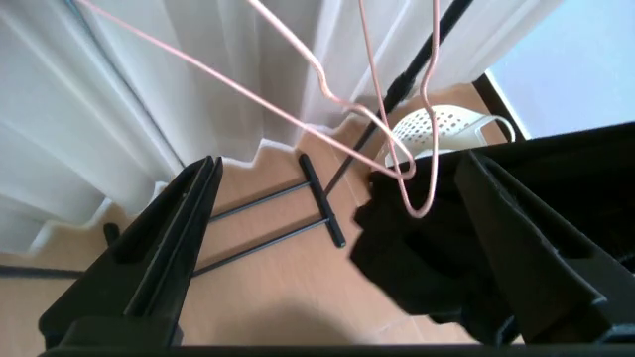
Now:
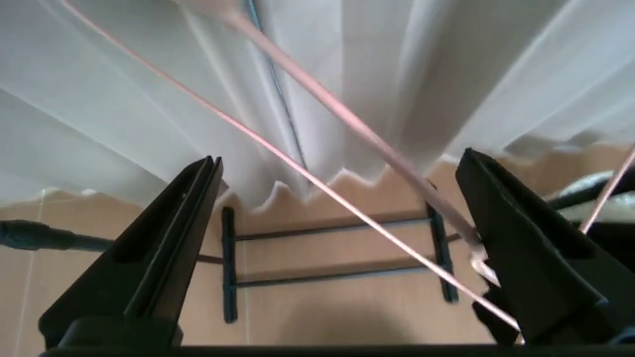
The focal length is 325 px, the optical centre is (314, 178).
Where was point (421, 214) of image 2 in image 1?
[300, 180]
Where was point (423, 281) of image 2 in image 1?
[314, 236]
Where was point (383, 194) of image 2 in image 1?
[263, 171]
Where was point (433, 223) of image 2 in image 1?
[311, 185]
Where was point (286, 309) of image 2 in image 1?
[197, 301]
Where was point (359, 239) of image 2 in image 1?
[251, 216]
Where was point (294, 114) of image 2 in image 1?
[145, 102]
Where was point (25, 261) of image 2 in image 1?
out of view
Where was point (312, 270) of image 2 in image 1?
[213, 257]
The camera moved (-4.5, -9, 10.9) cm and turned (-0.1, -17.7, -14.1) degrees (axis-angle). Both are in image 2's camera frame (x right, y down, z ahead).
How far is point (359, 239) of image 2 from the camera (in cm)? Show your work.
In image 1: (251, 216)
Lens distortion: small
Without the rotation = (251, 216) rotated by (0.1, 17.7, 14.1) degrees = (344, 211)
Shift in y = 211 - 239 = -28 px
Pixels from centre = 211 - 178 = 33 px
Depth = (focal length * move down - pixels from centre * move ahead) / shift = (325 * (-9) - 33 * 10.9) / (-28) = (-2925 - 359.7) / (-28) = -3284.7 / (-28) = 117.3 cm
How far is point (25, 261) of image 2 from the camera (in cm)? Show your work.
In image 1: out of view, so can't triangulate
Depth by eye ≈ 119.9 cm
